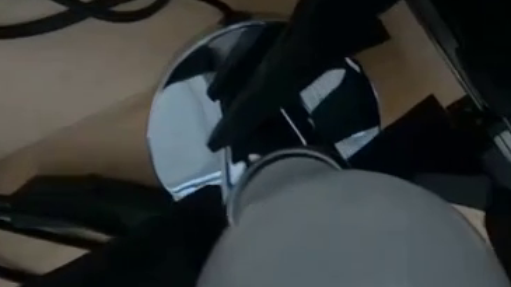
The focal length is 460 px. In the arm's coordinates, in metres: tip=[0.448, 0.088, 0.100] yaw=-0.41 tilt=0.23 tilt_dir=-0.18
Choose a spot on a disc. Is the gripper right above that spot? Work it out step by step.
Disc: at (196, 100)
Going straight down, the gripper lands at: (354, 200)
Offset right in the image ≈ -0.037 m
Offset up in the image ≈ 0.003 m
Image right, in the arm's axes = (cos(yaw), sin(yaw)) = (cos(-0.41), sin(-0.41)) = (0.917, -0.399)
Image up, in the arm's axes = (-sin(yaw), cos(yaw)) = (0.399, 0.917)
Move = offset right · image right + offset up · image up = -0.037 · (0.917, -0.399) + 0.003 · (0.399, 0.917) = (-0.033, 0.018) m
Goal = tip + move = (0.448, 0.088) + (-0.033, 0.018) = (0.415, 0.106) m
Length of the move = √((-0.033)² + 0.018²) = 0.038 m
Lined up (within 0.02 m)? 0.038 ≥ 0.02, so no
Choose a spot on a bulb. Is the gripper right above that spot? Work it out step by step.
Bulb: at (349, 276)
Going straight down, the gripper lands at: (354, 200)
Offset right in the image ≈ -0.013 m
Offset up in the image ≈ 0.007 m (measured in the arm's xy plane; from this camera angle, the point appears below the landing spot)
Image right, in the arm's axes = (cos(yaw), sin(yaw)) = (cos(-0.41), sin(-0.41)) = (0.917, -0.399)
Image up, in the arm's axes = (-sin(yaw), cos(yaw)) = (0.399, 0.917)
Move = offset right · image right + offset up · image up = -0.013 · (0.917, -0.399) + 0.007 · (0.399, 0.917) = (-0.009, 0.012) m
Goal = tip + move = (0.448, 0.088) + (-0.009, 0.012) = (0.439, 0.100) m
Length of the move = √((-0.009)² + 0.012²) = 0.015 m
Lined up (within 0.02 m)? 0.015 < 0.02, so yes
